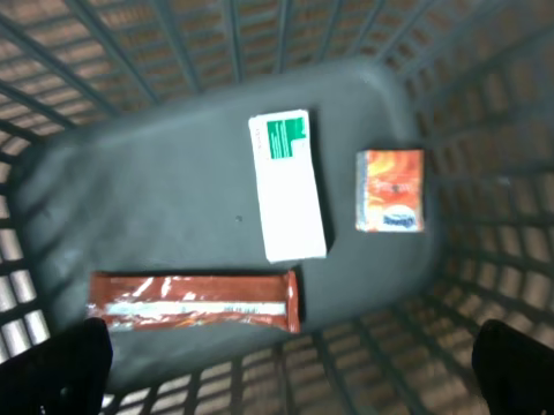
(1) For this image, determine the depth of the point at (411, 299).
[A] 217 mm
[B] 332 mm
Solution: [B] 332 mm
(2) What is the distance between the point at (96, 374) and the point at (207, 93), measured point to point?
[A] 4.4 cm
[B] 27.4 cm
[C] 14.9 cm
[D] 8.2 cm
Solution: [B] 27.4 cm
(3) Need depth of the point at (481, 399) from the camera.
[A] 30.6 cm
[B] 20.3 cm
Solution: [B] 20.3 cm
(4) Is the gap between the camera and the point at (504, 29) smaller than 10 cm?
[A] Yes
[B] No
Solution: [B] No
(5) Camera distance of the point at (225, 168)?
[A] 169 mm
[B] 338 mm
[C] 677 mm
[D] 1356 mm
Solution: [B] 338 mm
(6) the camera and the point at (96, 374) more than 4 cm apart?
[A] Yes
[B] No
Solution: [A] Yes
